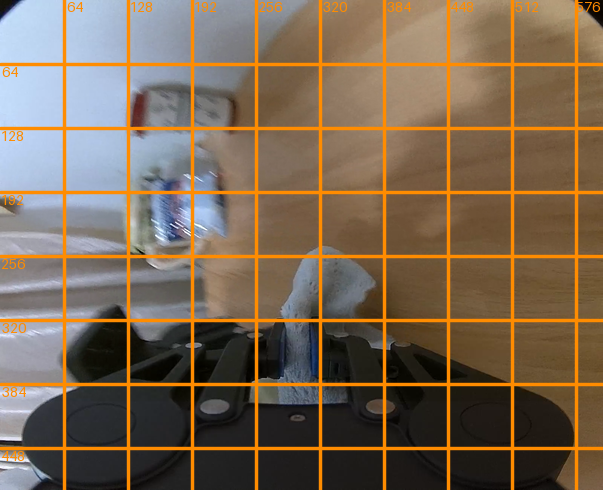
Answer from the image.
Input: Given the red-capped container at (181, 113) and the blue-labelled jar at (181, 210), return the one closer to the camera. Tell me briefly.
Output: The nearer one is the red-capped container.
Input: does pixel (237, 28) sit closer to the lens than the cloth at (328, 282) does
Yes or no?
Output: no
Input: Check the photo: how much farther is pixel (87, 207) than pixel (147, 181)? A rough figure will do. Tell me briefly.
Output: It's 36 centimetres deeper.
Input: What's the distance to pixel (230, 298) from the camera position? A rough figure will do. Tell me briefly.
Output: Looks like 52 centimetres.
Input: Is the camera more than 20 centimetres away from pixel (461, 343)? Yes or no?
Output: no
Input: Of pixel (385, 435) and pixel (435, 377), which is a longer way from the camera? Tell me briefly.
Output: Pixel (435, 377) is further.
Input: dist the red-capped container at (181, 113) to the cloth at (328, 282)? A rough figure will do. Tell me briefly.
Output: 40 centimetres
